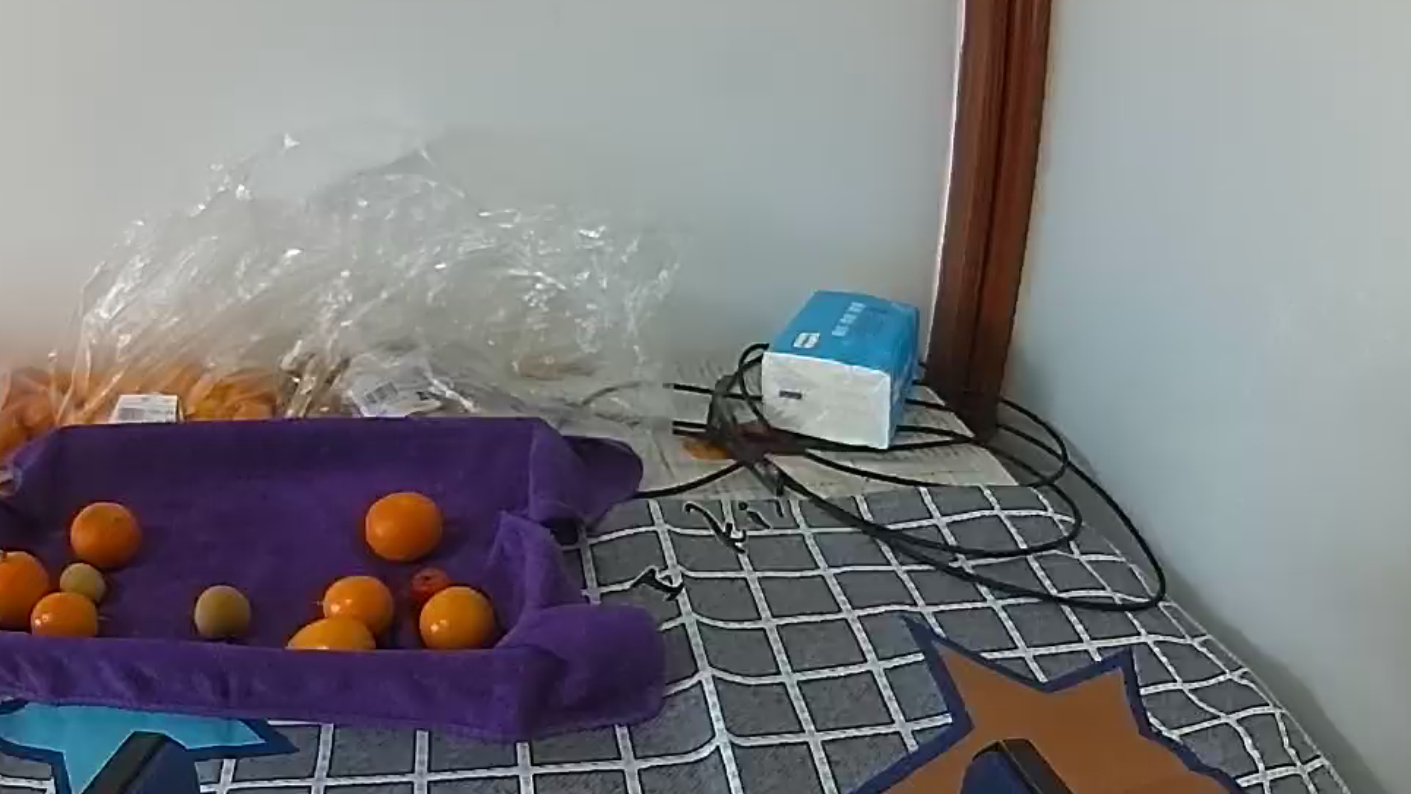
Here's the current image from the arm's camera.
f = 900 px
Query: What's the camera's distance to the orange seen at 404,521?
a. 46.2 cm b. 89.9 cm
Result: a
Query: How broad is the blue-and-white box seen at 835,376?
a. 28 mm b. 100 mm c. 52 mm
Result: b
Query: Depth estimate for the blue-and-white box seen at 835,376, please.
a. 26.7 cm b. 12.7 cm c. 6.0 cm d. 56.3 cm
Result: d
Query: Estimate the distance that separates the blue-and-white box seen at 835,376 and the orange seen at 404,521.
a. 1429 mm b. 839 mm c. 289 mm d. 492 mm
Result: c
